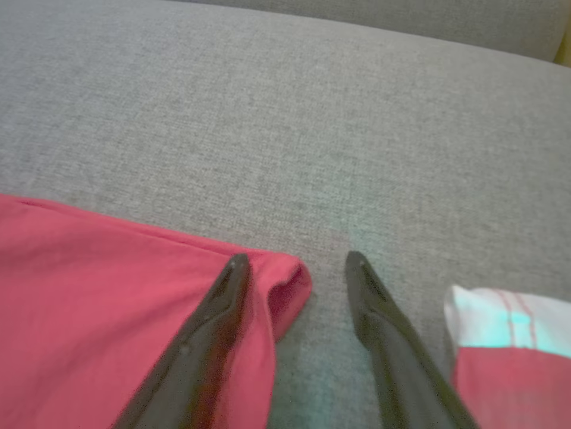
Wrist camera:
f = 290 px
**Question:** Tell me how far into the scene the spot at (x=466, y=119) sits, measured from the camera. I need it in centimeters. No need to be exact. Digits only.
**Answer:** 15

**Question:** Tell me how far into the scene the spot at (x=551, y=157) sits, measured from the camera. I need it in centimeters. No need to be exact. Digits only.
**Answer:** 14

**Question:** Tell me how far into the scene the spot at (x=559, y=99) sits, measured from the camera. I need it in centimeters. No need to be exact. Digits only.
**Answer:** 16

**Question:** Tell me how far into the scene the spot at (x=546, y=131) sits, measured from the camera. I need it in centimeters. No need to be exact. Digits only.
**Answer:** 15

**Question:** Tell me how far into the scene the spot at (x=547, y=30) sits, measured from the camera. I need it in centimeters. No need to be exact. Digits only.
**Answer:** 27

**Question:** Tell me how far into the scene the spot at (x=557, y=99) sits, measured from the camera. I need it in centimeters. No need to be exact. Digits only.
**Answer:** 16

